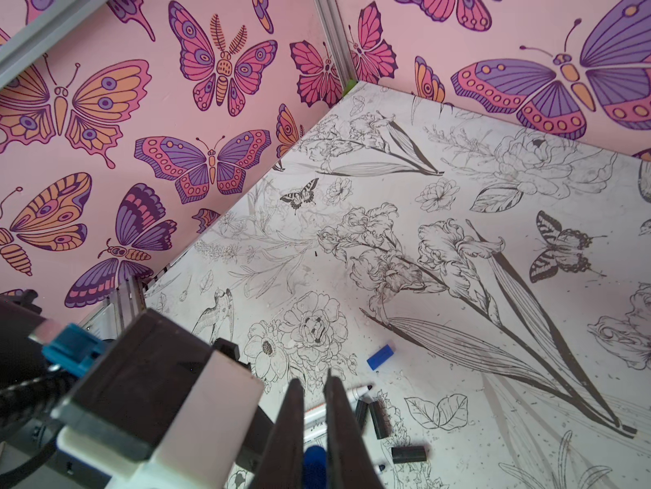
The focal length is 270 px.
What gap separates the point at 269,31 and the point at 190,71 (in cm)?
18.5

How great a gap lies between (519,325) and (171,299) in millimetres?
592

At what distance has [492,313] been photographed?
343 mm

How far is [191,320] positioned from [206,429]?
19.70 inches

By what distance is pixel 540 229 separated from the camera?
368mm

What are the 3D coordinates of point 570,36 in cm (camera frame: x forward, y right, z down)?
(34.6, 29.9, -23.8)

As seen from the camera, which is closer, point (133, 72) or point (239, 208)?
point (133, 72)

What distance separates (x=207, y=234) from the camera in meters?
0.62

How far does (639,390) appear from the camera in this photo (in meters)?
0.27

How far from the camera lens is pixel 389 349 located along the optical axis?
358 mm

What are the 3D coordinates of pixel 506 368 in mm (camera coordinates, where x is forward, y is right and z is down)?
(314, 197, 127)

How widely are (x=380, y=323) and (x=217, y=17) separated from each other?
58.7 cm

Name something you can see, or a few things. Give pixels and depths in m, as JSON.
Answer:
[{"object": "spare blue cap", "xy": [381, 357], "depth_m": 0.357}]

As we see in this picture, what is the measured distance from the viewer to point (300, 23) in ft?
1.96

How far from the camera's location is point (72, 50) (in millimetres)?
411

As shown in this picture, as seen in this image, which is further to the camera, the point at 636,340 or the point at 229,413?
the point at 636,340

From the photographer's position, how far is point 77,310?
2.043ft

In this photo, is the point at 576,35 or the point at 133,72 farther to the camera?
the point at 133,72
